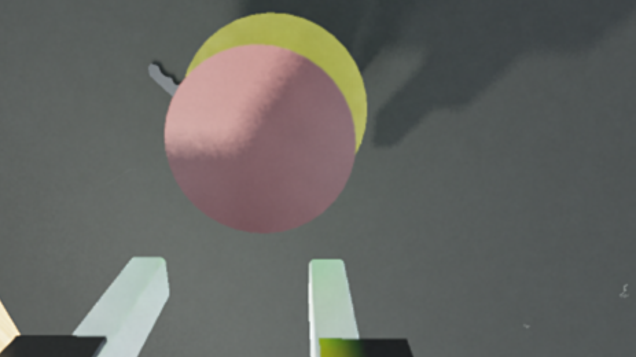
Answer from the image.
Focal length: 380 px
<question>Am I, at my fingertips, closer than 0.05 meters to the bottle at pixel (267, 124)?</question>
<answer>No</answer>
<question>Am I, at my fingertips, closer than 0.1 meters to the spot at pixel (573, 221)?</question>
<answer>No</answer>
